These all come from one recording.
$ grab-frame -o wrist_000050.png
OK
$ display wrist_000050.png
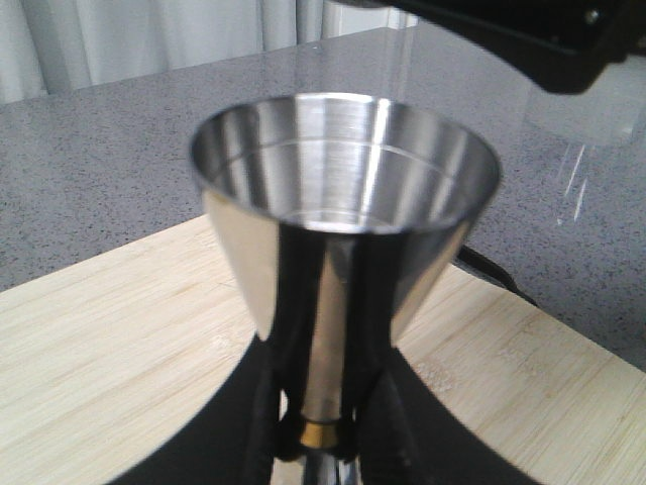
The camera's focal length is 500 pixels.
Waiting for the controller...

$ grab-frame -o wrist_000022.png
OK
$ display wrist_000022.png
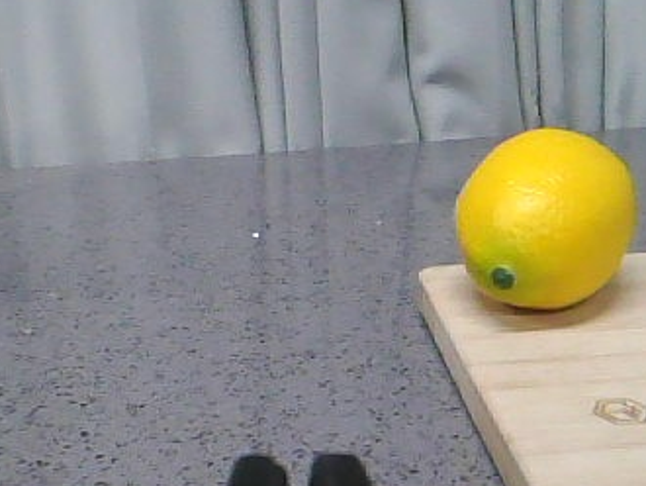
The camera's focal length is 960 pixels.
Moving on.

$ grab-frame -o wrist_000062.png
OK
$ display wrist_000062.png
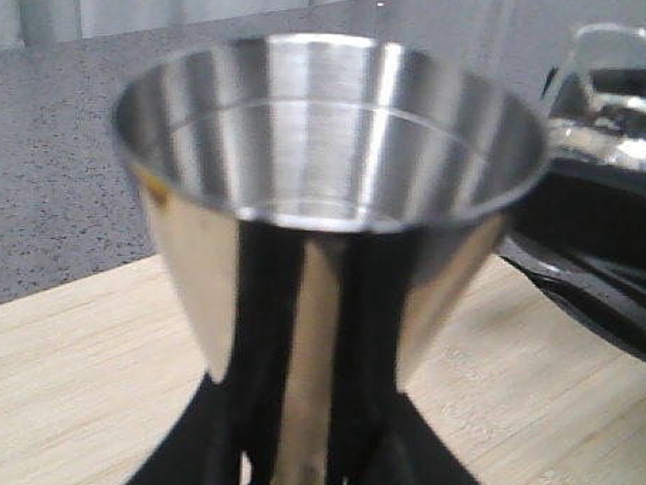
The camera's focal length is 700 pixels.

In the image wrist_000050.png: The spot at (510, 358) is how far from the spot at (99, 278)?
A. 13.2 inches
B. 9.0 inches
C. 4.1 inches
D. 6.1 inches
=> B. 9.0 inches
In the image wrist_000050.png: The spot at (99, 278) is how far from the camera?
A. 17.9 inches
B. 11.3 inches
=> B. 11.3 inches
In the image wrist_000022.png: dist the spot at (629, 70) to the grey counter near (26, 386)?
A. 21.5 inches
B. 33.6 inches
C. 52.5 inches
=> A. 21.5 inches
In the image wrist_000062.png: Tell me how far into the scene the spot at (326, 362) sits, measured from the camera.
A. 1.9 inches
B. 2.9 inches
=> B. 2.9 inches
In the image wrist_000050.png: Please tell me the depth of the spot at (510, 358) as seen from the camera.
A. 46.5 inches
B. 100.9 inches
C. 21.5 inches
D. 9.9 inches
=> D. 9.9 inches
